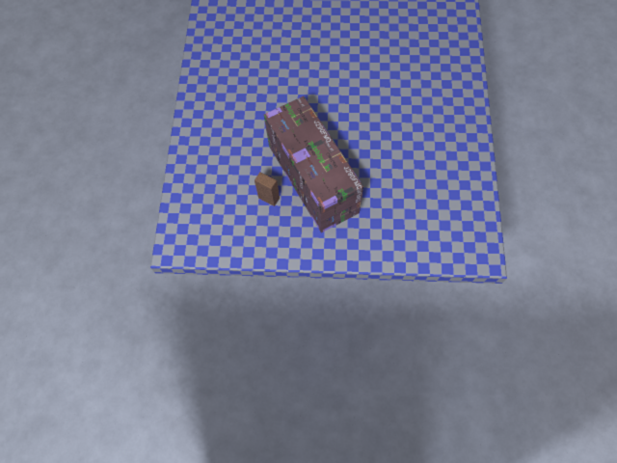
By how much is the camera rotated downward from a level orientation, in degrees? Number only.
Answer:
67
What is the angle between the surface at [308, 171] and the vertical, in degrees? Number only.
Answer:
90
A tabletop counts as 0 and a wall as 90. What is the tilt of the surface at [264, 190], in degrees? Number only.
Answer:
89
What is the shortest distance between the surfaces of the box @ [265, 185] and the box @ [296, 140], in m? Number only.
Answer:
0.028
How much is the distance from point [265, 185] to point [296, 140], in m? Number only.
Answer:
0.078
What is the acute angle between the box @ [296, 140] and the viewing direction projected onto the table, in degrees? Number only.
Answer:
26
